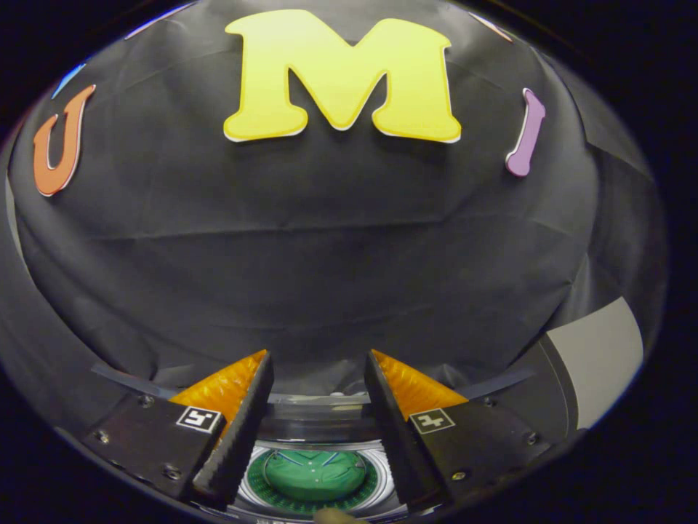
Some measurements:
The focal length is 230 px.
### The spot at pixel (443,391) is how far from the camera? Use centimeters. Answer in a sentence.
In this image, the depth of the spot at pixel (443,391) is roughly 9.4 centimeters.

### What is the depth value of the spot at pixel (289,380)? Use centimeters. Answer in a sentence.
From the viewpoint of this photo, the spot at pixel (289,380) is 65.7 centimeters away.

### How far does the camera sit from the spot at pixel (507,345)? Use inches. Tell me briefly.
The depth of the spot at pixel (507,345) is 27.0 inches.

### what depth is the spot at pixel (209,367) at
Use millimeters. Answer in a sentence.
Seen from the camera, the spot at pixel (209,367) lies at a depth of 621 millimeters.

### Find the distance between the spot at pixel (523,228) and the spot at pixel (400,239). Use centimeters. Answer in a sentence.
Measured point to point, the spot at pixel (523,228) and the spot at pixel (400,239) are 36.5 centimeters apart.

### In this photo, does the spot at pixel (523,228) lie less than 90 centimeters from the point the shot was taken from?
yes

